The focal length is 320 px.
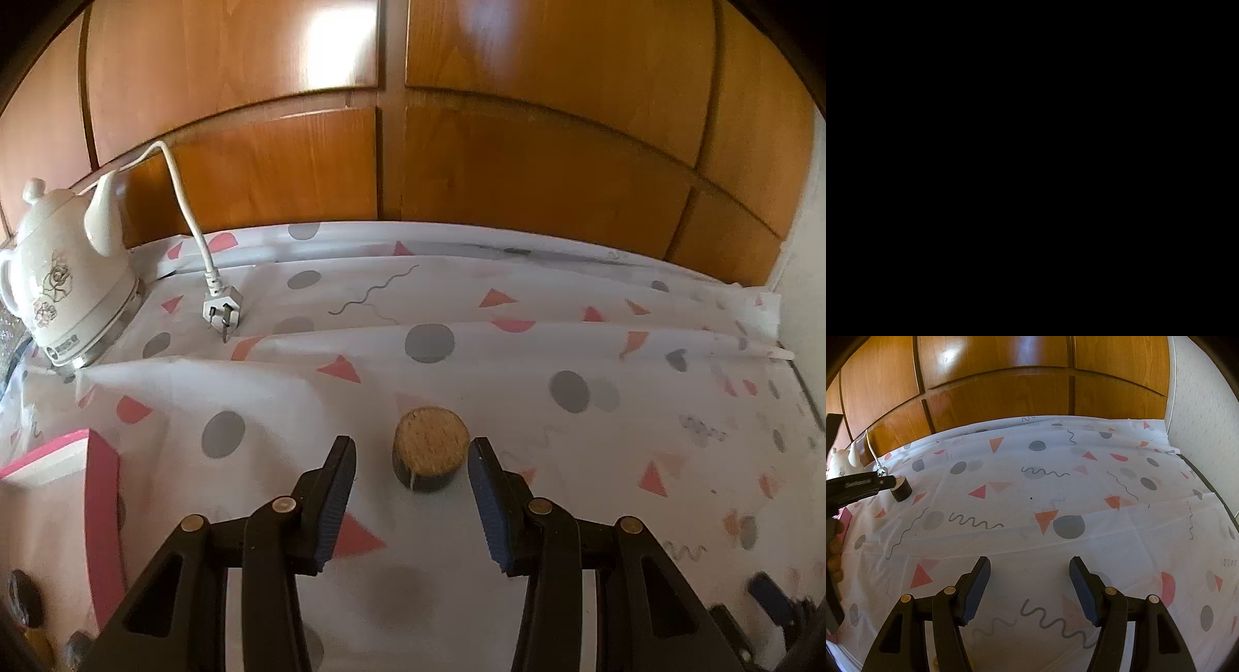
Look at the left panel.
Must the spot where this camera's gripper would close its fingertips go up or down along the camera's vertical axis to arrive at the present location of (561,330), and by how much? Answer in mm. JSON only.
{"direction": "up", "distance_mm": 54}

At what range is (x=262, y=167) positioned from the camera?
0.249m

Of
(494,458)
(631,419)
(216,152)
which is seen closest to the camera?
(494,458)

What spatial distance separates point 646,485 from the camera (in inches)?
5.65

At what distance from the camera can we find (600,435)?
0.168 m

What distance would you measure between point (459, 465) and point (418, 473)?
0.018 meters

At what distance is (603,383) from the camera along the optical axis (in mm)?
195

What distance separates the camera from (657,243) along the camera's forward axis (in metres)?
0.306

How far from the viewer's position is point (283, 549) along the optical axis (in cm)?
6.1

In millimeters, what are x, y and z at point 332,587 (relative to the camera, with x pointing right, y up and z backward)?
(-33, -97, -106)

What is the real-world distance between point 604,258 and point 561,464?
0.263 m

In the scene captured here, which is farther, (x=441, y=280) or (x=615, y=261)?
(x=615, y=261)

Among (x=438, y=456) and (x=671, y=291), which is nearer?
(x=438, y=456)

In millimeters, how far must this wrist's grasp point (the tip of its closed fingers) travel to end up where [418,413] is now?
18

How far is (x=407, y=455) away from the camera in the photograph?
0.432ft

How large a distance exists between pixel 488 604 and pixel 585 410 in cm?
13.2

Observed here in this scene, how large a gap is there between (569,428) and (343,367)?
0.141 metres

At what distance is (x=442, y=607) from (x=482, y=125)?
0.352 m

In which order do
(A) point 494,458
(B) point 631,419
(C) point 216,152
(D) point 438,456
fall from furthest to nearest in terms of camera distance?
(C) point 216,152 > (B) point 631,419 > (D) point 438,456 > (A) point 494,458

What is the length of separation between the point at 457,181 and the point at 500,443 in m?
0.246

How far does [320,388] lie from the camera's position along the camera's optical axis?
172 millimetres

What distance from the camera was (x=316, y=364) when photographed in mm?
183

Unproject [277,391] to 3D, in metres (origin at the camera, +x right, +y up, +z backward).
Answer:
(-0.075, -0.017, -0.168)

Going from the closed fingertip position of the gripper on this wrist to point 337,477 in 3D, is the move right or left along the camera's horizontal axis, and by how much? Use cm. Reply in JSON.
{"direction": "left", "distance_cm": 2.3}

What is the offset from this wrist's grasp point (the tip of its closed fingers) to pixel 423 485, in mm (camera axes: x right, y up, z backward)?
(6, -22, -6)

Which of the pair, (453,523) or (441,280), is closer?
(453,523)

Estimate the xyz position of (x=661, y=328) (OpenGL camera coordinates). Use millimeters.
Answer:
(209, 27, -203)
